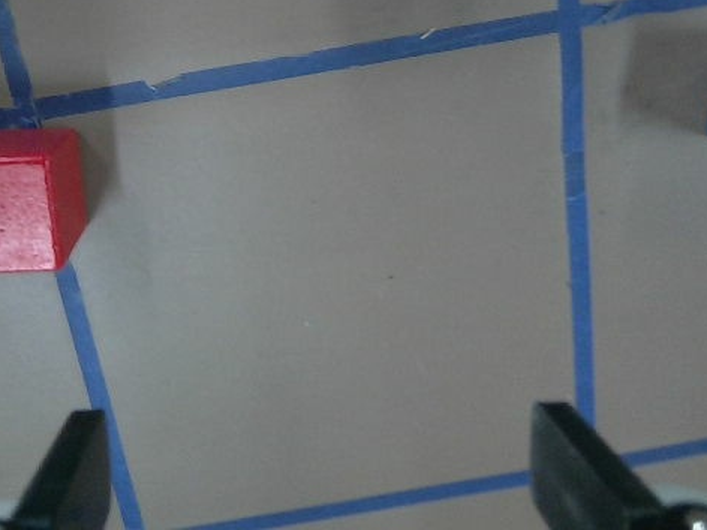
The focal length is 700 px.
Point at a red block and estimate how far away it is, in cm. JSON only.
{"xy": [6, 189], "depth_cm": 27.0}
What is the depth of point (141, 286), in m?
0.34
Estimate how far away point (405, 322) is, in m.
0.35
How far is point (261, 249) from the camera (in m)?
0.33
